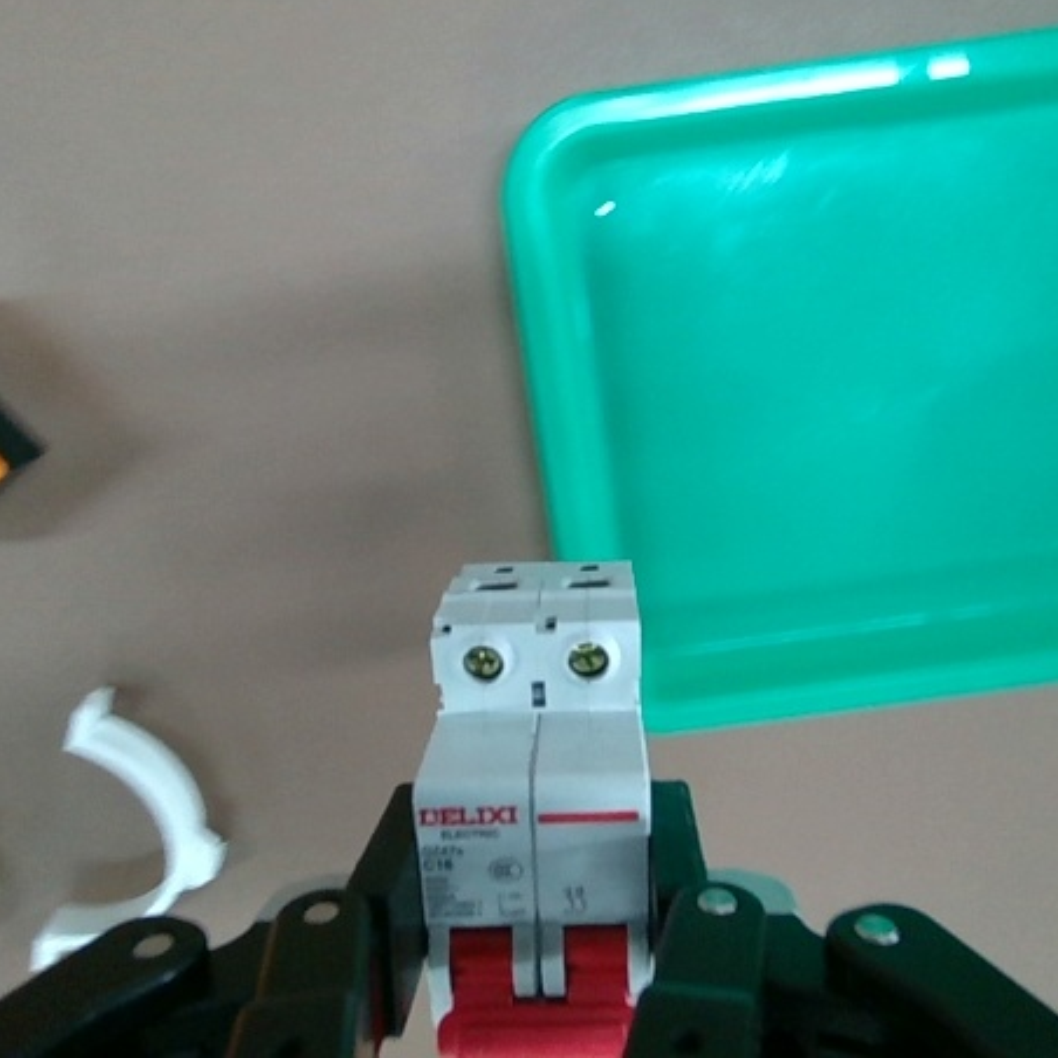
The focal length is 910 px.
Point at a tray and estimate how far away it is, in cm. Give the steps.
Location: (935, 354)
Edge pixels: (915, 50), (1003, 688)
Apparent size = sqrt((1003 - 915)**2 + (688 - 50)**2) = 644 px
Real size ~ 26.5 cm
Distance from the camera = focal length * real size / apparent size = 910 * 26.5 / 644 = 37.4 cm
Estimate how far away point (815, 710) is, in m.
0.402
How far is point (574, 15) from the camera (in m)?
0.338
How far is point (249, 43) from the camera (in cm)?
33.7
